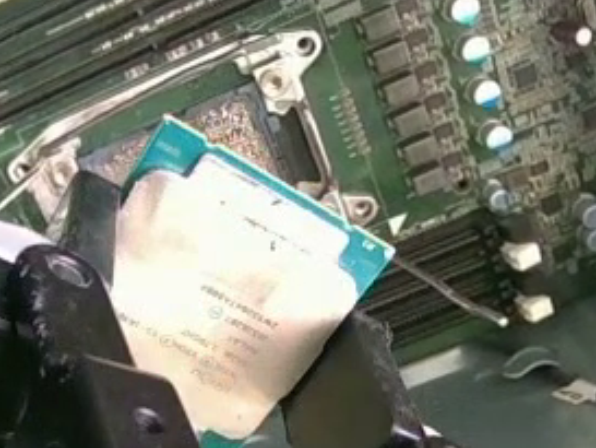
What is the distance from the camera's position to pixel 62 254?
0.388 ft

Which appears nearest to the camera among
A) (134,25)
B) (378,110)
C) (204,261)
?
(204,261)

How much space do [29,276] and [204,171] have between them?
0.132 feet

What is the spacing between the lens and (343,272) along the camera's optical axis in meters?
0.150

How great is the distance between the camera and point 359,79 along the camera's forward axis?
10.87 inches

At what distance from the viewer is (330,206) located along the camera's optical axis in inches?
11.25

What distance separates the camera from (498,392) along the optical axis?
29.7 centimetres

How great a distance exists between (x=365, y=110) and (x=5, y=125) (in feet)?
0.364

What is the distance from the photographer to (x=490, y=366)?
12.20 inches

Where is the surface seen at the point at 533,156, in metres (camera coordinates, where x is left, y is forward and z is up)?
(-0.074, 0.295, 0.021)

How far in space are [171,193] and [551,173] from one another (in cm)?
18.8

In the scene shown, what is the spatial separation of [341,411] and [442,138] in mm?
159

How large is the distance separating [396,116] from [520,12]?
0.151ft

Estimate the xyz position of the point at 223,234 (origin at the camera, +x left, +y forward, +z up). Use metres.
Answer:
(0.012, 0.144, -0.002)

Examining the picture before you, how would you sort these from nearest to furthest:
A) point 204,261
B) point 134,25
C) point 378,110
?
1. point 204,261
2. point 134,25
3. point 378,110

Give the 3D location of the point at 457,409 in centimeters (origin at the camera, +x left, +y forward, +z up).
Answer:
(-5.3, 29.6, -6.2)

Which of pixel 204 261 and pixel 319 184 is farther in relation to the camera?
pixel 319 184

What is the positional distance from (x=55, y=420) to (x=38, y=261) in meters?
0.031

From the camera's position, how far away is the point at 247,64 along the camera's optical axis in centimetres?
26.7

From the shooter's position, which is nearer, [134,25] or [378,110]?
[134,25]

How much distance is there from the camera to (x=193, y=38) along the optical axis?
261 millimetres

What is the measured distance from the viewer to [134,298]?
0.145m
